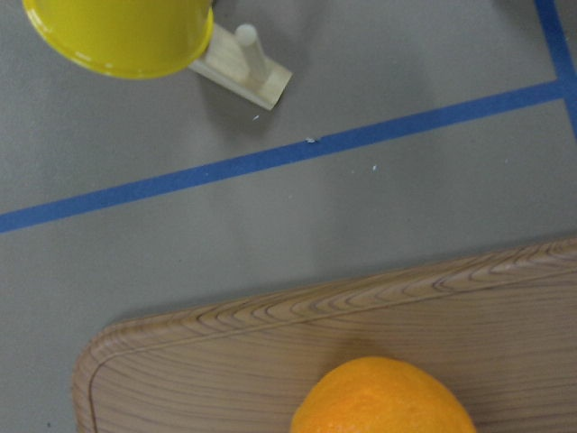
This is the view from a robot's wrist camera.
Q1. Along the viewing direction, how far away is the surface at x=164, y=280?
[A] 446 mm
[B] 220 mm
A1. [B]

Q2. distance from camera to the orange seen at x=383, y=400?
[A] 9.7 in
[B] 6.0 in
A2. [B]

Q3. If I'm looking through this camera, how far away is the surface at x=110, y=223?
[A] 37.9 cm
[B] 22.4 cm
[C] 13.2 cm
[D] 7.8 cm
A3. [B]

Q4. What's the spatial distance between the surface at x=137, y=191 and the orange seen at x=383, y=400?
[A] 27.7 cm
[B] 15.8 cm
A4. [B]

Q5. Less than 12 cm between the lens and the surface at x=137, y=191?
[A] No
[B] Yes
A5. [A]

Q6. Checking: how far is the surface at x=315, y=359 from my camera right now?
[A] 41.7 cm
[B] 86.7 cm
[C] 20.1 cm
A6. [C]

